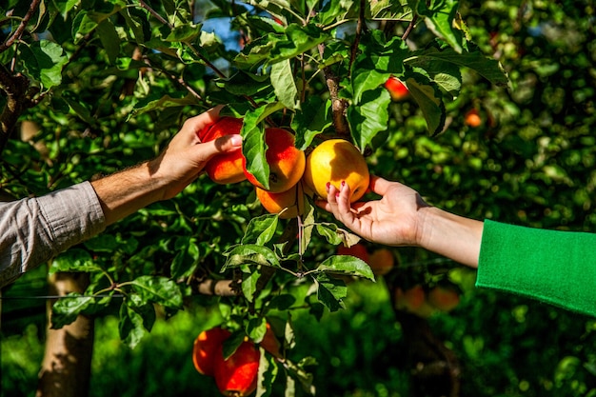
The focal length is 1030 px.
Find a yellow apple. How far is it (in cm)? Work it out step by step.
Position in the image: (336, 168)
Edge pixels: (307, 164), (368, 173)
Size in pixels = sqrt((368 - 307)^2 + (173 - 164)^2) = 62 px
True size ≈ 7.6 cm
Distance = focal length * true size / size in pixels = 1030 * 7.6 / 62 = 126.3 cm
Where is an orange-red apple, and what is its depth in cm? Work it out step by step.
Position in the image: (224, 161)
Edge pixels: (222, 117), (227, 183)
Size in pixels = sqrt((227 - 222)^2 + (183 - 117)^2) = 66 px
True size ≈ 8.4 cm
Distance = focal length * true size / size in pixels = 1030 * 8.4 / 66 = 131.1 cm
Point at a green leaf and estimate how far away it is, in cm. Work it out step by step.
Position in the image: (461, 61)
Edge pixels: (413, 53), (506, 72)
Size in pixels = sqrt((506 - 413)^2 + (72 - 53)^2) = 95 px
True size ≈ 10.9 cm
Distance = focal length * true size / size in pixels = 1030 * 10.9 / 95 = 118.2 cm
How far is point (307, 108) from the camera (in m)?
1.192
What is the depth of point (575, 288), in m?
1.212
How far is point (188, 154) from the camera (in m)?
1.322
